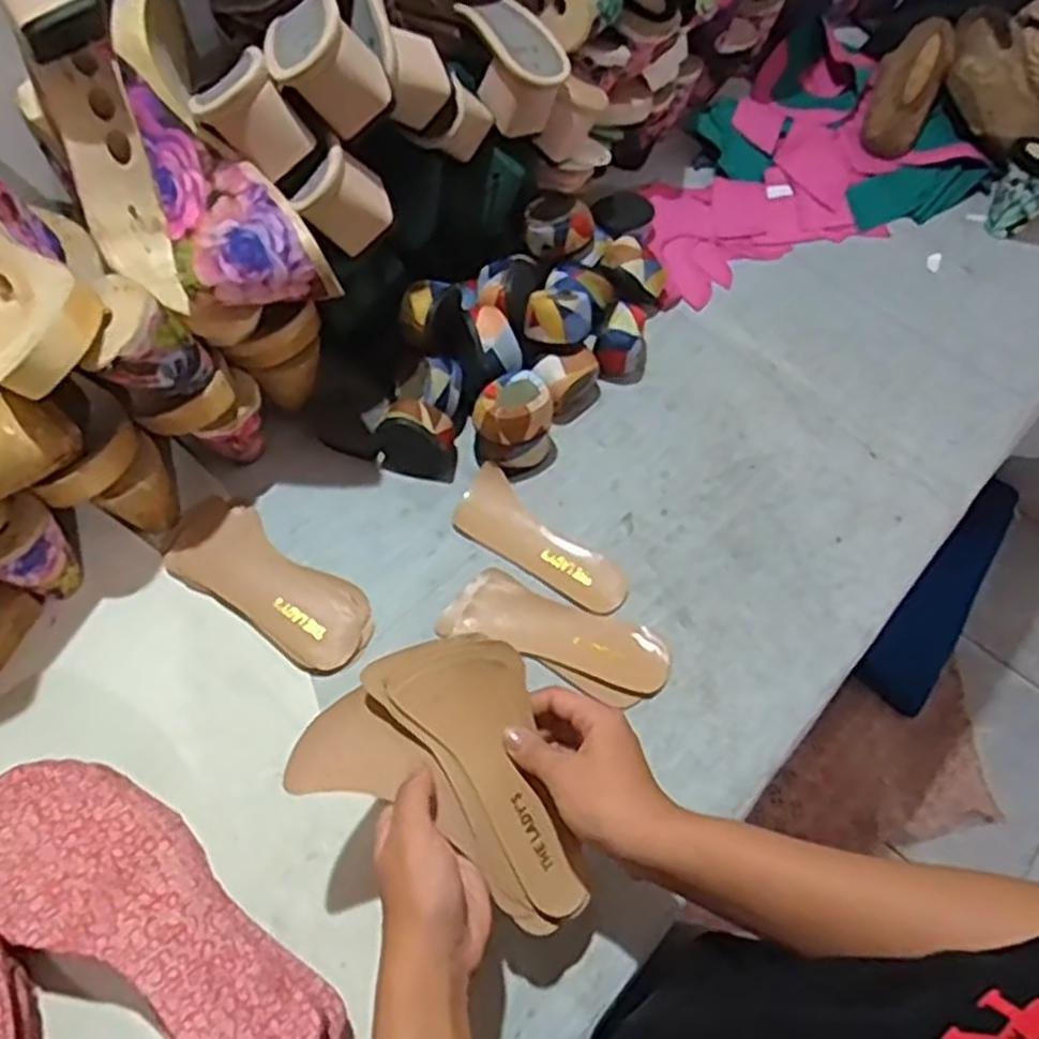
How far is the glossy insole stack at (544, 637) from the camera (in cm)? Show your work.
Edge pixels: (456, 597), (667, 683)
Actual span ≈ 16.8 cm
Apparent span = √((667 - 456)² + (683 - 597)²) = 228 px
Focal length ≈ 840 px
Depth = focal length · actual span / apparent span = 840 · 16.8 / 228 = 61.9 cm
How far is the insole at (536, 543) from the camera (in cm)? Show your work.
Edge pixels: (468, 489), (618, 609)
Actual span ≈ 15.1 cm
Apparent span = √((618 - 468)² + (609 - 489)²) = 192 px
Depth = focal length · actual span / apparent span = 840 · 15.1 / 192 = 66.1 cm
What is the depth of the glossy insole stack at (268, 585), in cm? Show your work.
Edge pixels: (181, 518), (364, 649)
Actual span ≈ 16.9 cm
Apparent span = √((364 - 181)² + (649 - 518)²) = 225 px
Depth = focal length · actual span / apparent span = 840 · 16.9 / 225 = 63.1 cm
